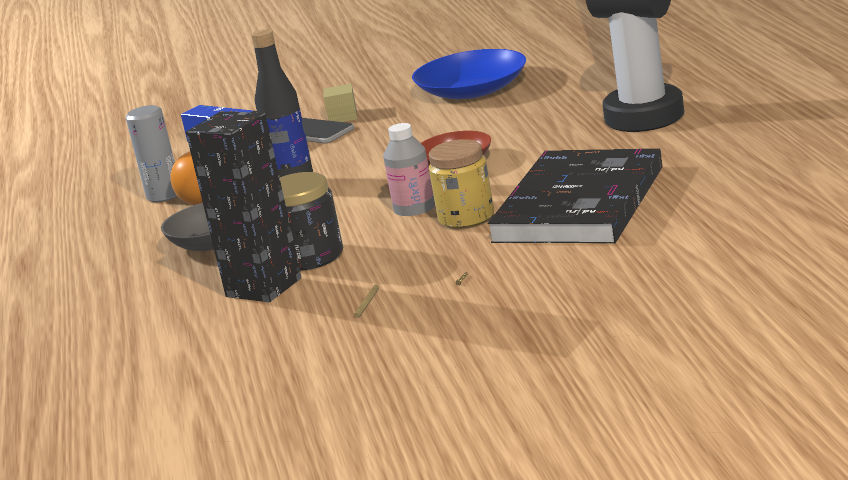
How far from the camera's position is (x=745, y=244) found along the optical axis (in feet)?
6.23

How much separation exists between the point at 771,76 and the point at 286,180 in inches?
31.24

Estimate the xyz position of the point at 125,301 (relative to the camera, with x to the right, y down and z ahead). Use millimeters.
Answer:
(-378, 78, 2052)

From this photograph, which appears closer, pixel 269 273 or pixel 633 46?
pixel 269 273

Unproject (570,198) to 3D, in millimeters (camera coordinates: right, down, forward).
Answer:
(185, -52, 2043)

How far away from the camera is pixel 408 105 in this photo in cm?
257.2

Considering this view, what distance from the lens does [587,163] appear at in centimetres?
214.2

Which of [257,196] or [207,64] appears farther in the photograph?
[207,64]

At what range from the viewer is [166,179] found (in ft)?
7.70

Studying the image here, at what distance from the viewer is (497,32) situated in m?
2.86

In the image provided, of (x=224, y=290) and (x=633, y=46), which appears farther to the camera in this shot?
(x=633, y=46)

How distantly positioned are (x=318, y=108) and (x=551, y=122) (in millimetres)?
438

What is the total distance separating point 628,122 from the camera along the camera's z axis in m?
2.29

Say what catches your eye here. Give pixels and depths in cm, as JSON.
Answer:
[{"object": "box", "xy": [244, 205], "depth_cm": 192.6}, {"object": "book", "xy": [577, 196], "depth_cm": 204.5}]

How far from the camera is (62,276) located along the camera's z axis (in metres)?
2.16

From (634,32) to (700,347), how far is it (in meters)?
0.69

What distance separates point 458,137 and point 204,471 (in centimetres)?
84.6

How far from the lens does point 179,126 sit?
267.3 centimetres
